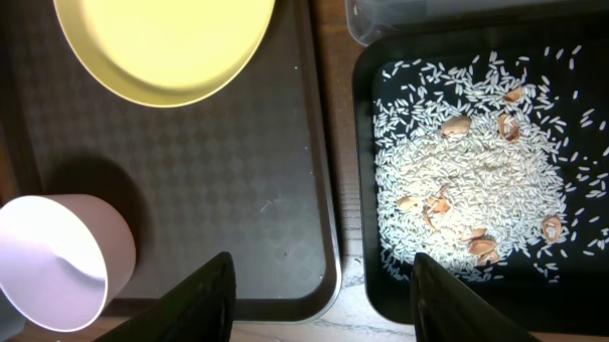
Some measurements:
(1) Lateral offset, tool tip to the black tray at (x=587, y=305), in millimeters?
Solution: Right 186 mm
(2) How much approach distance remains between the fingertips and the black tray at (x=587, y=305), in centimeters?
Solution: Around 9.3 cm
